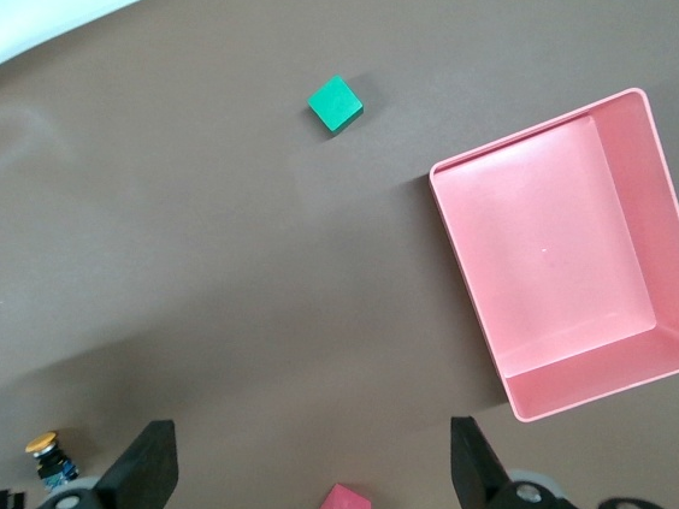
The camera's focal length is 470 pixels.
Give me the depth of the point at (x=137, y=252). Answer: 64.7 cm.
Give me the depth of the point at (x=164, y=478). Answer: 13.9 cm.
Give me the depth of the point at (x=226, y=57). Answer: 60.0 cm.
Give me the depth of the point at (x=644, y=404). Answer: 63.3 cm.
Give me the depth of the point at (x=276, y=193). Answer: 62.3 cm.
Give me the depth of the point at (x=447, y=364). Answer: 64.3 cm.
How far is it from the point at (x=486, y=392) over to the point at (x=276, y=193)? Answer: 40.0 cm.
